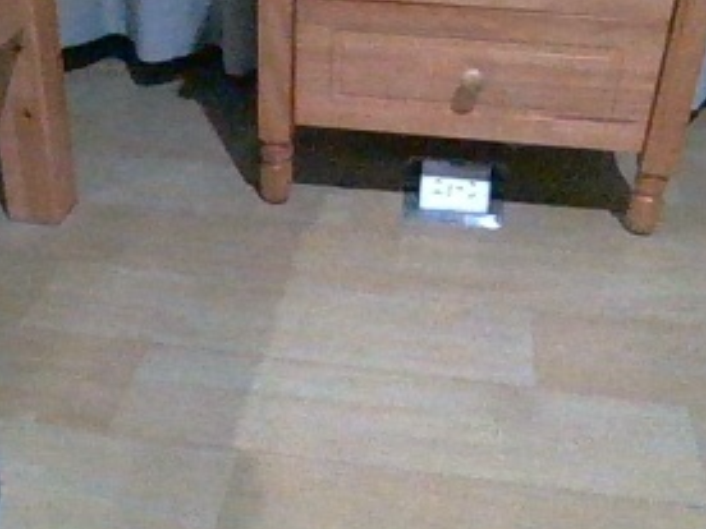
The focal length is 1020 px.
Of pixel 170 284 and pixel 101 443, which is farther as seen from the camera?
pixel 170 284

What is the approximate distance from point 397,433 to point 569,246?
379 millimetres

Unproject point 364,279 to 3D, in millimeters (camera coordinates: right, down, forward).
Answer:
(11, 16, 1062)

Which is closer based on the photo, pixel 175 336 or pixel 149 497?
pixel 149 497

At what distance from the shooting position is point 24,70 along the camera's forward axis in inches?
39.69

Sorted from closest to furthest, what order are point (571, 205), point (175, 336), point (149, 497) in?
point (149, 497), point (175, 336), point (571, 205)

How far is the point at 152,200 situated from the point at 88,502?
19.45 inches

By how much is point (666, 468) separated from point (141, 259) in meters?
0.562

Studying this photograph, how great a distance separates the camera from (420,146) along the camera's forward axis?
133.3 centimetres

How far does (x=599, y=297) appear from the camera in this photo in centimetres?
105.4

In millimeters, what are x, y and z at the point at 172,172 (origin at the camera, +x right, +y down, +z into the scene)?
(-222, -113, 1248)

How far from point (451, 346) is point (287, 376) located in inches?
6.31

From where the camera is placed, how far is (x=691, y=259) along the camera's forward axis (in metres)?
1.130

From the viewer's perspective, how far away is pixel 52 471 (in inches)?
31.41

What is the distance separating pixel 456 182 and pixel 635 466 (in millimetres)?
444

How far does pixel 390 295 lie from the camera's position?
1040 millimetres

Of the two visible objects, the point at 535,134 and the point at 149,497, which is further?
the point at 535,134

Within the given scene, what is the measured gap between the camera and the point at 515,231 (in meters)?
1.160

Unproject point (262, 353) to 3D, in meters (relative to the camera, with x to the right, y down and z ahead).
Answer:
(-0.085, 0.083, 0.947)

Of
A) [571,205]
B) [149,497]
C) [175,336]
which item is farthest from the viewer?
[571,205]

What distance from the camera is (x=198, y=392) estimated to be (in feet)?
2.930

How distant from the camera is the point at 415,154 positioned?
1.312m

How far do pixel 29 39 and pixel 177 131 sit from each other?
0.371m
